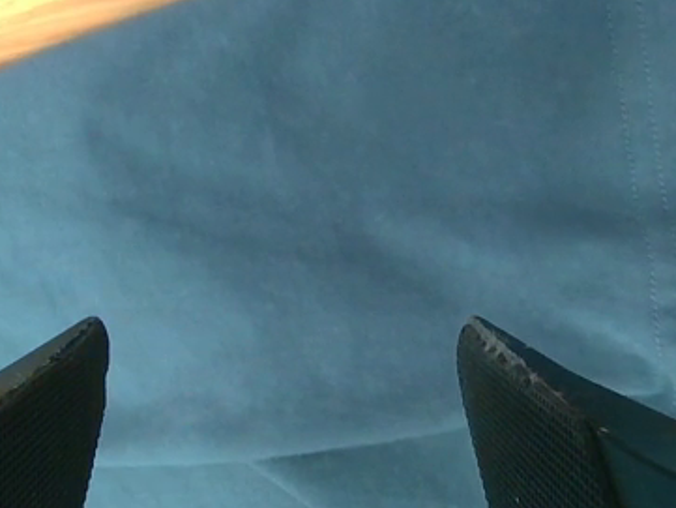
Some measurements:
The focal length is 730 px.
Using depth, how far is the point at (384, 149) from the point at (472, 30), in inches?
1.4 inches.
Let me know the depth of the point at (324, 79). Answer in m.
0.189 metres.
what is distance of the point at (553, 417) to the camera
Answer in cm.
10.0 centimetres.
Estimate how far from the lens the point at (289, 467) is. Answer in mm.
228 millimetres.
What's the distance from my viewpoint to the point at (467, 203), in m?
0.191 metres.
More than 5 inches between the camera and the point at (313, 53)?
Yes.
